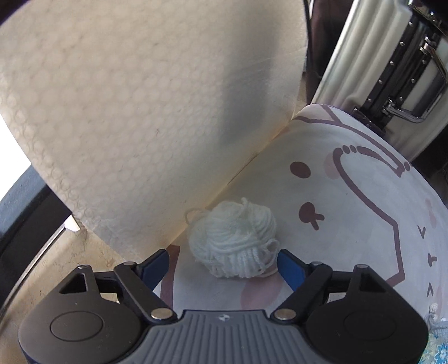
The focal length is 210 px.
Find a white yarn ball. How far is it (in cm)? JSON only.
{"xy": [234, 238], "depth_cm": 13.2}
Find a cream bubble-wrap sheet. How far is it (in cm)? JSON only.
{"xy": [140, 112], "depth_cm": 9.4}
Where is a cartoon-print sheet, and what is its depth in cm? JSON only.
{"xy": [364, 213], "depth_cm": 20.1}
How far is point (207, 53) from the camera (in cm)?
10.1
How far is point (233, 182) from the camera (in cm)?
22.0
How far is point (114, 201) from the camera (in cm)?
11.6
